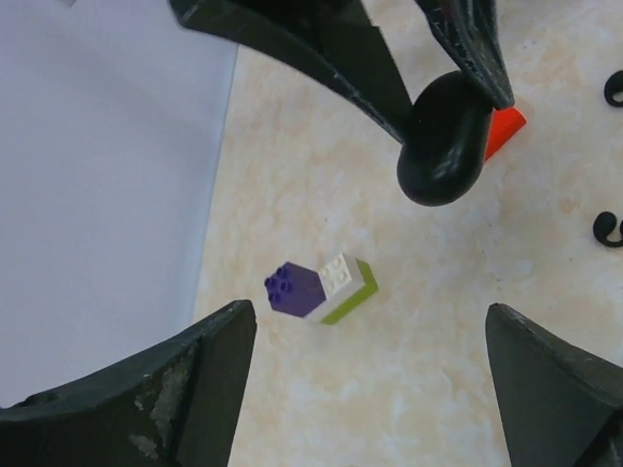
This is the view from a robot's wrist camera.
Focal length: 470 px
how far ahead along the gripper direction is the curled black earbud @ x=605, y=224 About 5.3 inches
